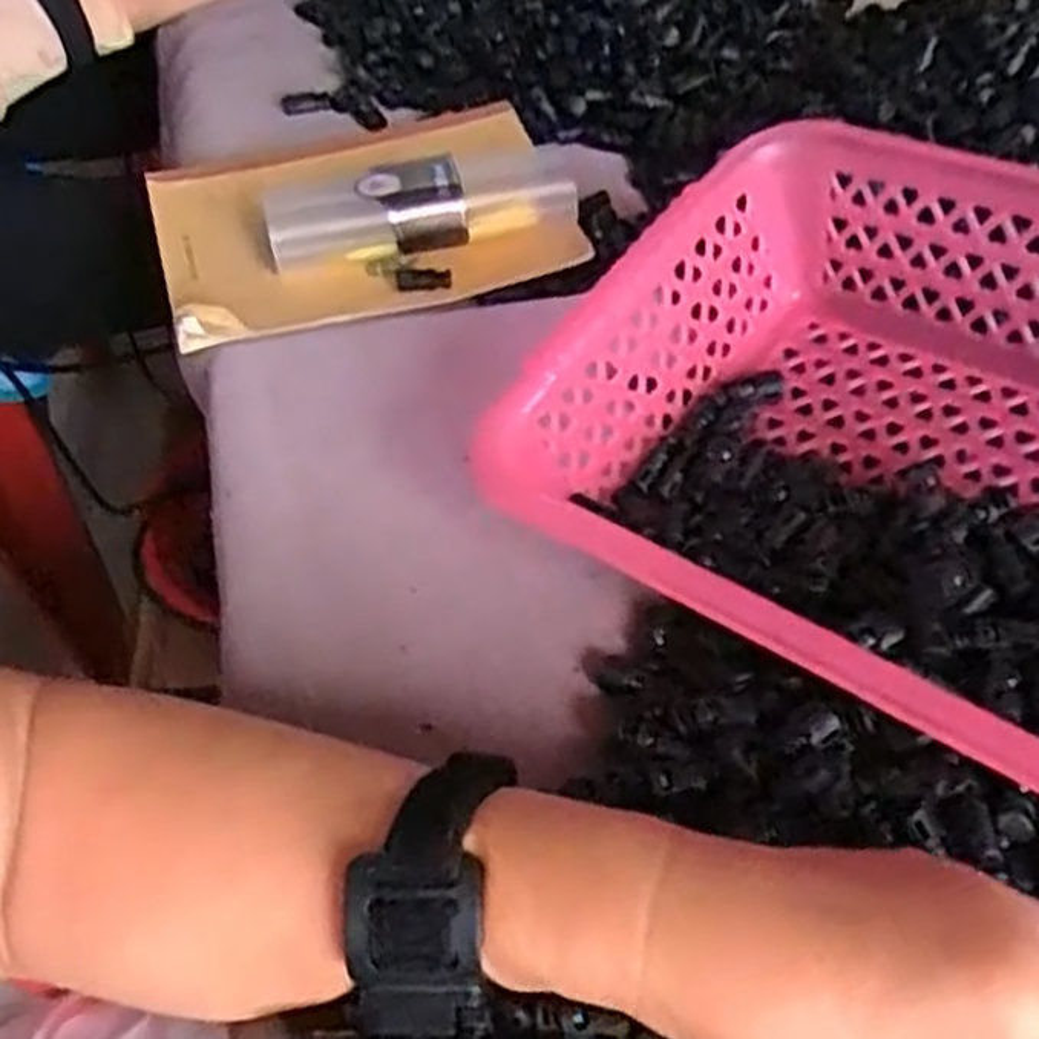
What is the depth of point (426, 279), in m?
0.547
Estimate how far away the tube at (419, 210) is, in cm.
56.8
